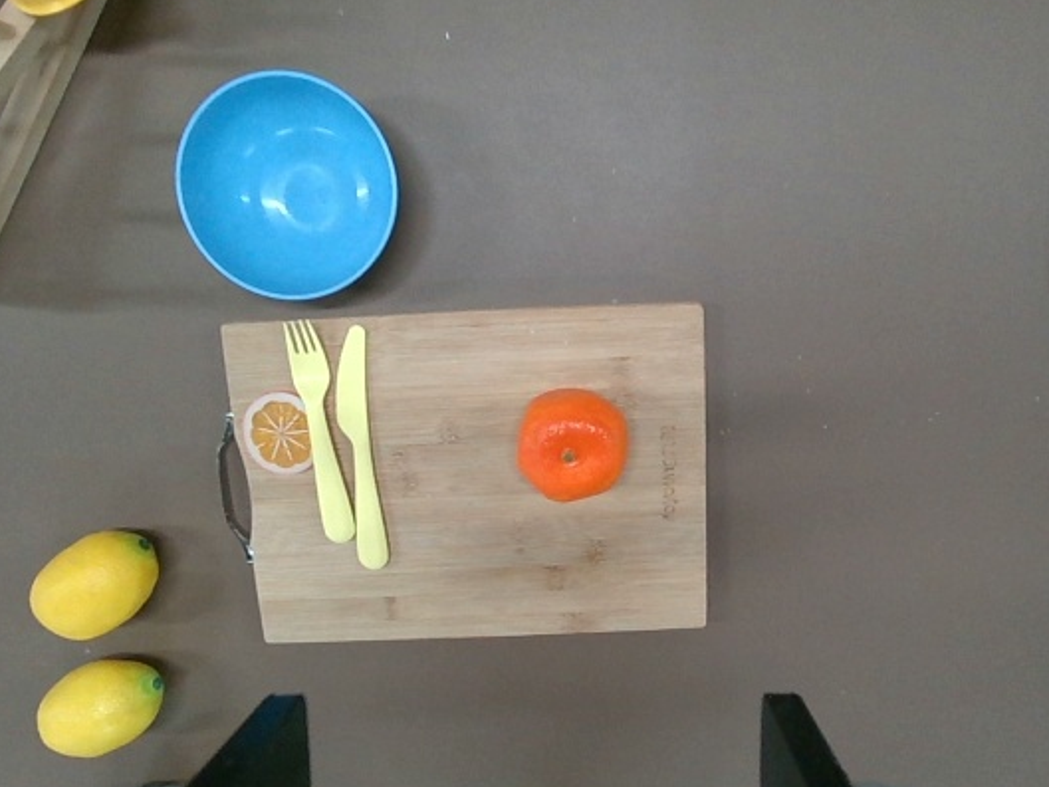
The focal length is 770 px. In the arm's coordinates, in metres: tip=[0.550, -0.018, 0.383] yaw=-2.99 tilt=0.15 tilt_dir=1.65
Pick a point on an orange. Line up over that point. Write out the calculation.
Orange: pixel (572, 437)
Where the gripper would land: (574, 392)
Gap right in the picture ≈ -0.001 m
Gap up in the picture ≈ -0.022 m
Picture right, in the arm's axes = (cos(yaw), sin(yaw)) = (cos(-2.99), sin(-2.99)) = (-0.989, -0.151)
Picture up, in the arm's axes = (-sin(yaw), cos(yaw)) = (0.151, -0.989)
Move = gap right * picture right + gap up * picture up = -0.001 * (-0.989, -0.151) + (-0.022) * (0.151, -0.989) = (-0.002, 0.022) m
Goal = tip + move = (0.550, -0.018) + (-0.002, 0.022) = (0.548, 0.004) m
Length of the move = sqrt((-0.002)^2 + 0.022^2) = 0.022 m
Lined up already (within 0.02 m)? 0.022 >= 0.02, so no
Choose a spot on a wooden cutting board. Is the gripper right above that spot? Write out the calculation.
Wooden cutting board: pixel (492, 560)
Where the gripper would land: (574, 392)
Gap right in the picture ≈ -0.063 m
Gap up in the picture ≈ -0.127 m
Picture right, in the arm's axes = (cos(yaw), sin(yaw)) = (cos(-2.99), sin(-2.99)) = (-0.989, -0.151)
Picture up, in the arm's axes = (-sin(yaw), cos(yaw)) = (0.151, -0.989)
Move = gap right * picture right + gap up * picture up = -0.063 * (-0.989, -0.151) + (-0.127) * (0.151, -0.989) = (0.043, 0.135) m
Goal = tip + move = (0.550, -0.018) + (0.043, 0.135) = (0.593, 0.117) m
Length of the move = sqrt(0.043^2 + 0.135^2) = 0.142 m
Lined up (within 0.02 m)? 0.142 >= 0.02, so no
